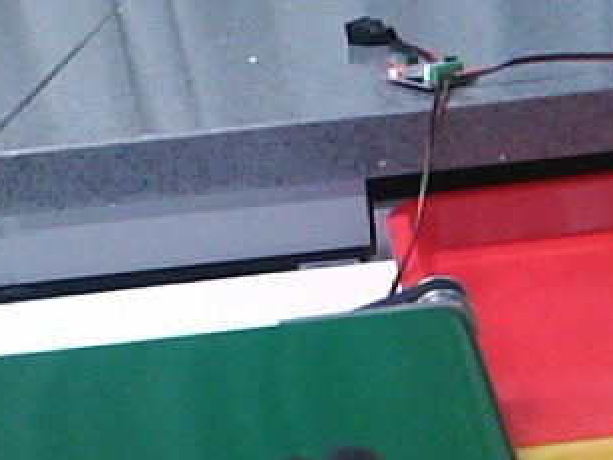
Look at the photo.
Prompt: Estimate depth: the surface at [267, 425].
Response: 334 millimetres

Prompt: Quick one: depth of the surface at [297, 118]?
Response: 565 millimetres

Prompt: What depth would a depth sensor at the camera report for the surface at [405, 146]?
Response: 564 millimetres

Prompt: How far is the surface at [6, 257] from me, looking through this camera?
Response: 608 millimetres

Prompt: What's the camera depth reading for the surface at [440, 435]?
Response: 315 millimetres

